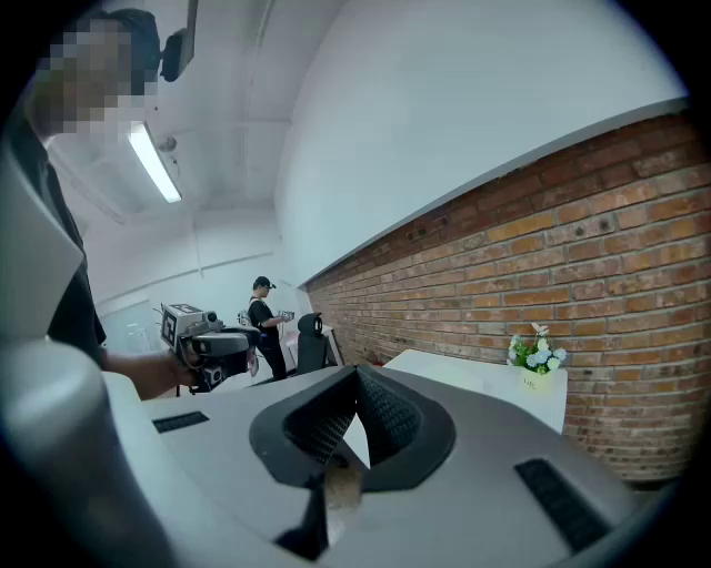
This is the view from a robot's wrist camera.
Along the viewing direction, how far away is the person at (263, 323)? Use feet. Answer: approximately 6.3ft
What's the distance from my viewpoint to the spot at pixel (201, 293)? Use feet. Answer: approximately 6.8ft
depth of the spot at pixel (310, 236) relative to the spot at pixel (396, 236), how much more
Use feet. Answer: approximately 2.2ft
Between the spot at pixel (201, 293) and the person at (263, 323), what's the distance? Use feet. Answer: approximately 4.3ft
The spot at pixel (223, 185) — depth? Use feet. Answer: approximately 6.3ft
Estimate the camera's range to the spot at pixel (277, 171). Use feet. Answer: approximately 6.7ft
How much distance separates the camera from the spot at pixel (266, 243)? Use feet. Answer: approximately 8.7ft
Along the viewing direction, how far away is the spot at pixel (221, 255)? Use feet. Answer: approximately 7.5ft
